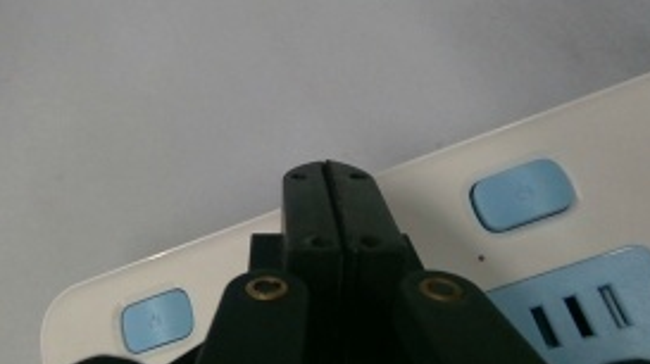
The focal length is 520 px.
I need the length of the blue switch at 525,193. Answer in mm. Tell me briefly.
Around 18mm, longest side.

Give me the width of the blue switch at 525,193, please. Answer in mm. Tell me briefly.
Looks like 10mm.

